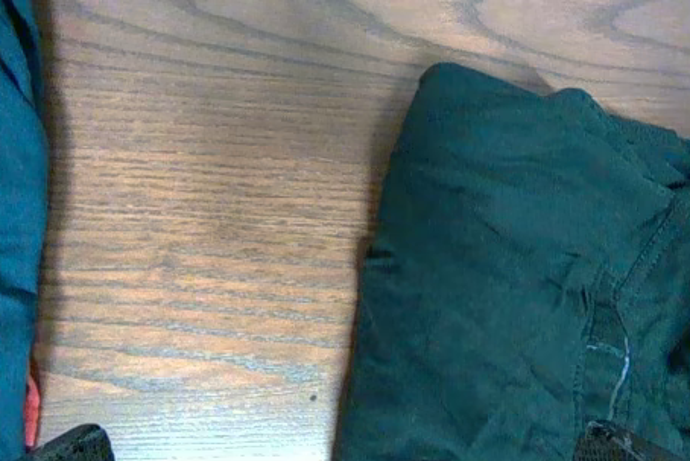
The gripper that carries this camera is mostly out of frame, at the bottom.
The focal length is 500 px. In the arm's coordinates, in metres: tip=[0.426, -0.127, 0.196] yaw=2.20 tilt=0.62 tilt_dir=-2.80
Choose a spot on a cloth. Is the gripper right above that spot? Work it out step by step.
Cloth: at (570, 286)
Spot straight below the gripper: (273, 376)
Error right in the picture: about 0.193 m
Error up in the picture: about 0.059 m
Picture right, in the arm's axes = (cos(yaw), sin(yaw)) = (cos(2.20), sin(2.20)) = (-0.589, 0.808)
Picture up, in the arm's axes = (-sin(yaw), cos(yaw)) = (-0.808, -0.589)
Move = error right * picture right + error up * picture up = 0.193 * (-0.589, 0.808) + 0.059 * (-0.808, -0.589) = (-0.161, 0.121) m
Target = tip + move = (0.426, -0.127) + (-0.161, 0.121) = (0.265, -0.006) m
Length of the move = sqrt((-0.161)^2 + 0.121^2) = 0.201 m
Lined up (within 0.02 m)? 0.201 >= 0.02, so no
